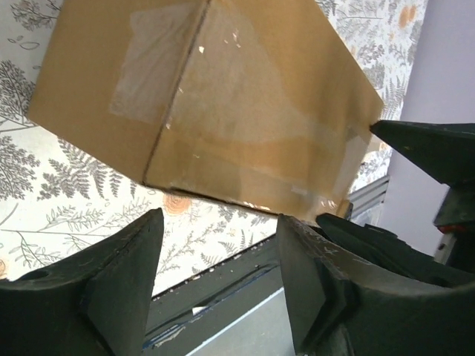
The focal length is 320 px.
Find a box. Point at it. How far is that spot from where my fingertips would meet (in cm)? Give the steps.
Where the fingertips would meet: pixel (222, 221), depth ~ 14.9 cm
Box: pixel (211, 93), depth ~ 13.0 cm
Forward = object depth - fingertip depth = 13.0 - 14.9 = -1.9 cm
Right of the fingertips ~ -0.4 cm
Down from the fingertips ~ -5.5 cm
Straight-line distance = sqrt(forward**2 + right**2 + down**2) = sqrt((-1.9)**2 + (-0.4)**2 + (-5.5)**2) = 5.8 cm
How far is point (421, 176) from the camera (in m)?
0.77
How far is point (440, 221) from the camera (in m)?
0.23
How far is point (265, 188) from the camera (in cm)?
17.4
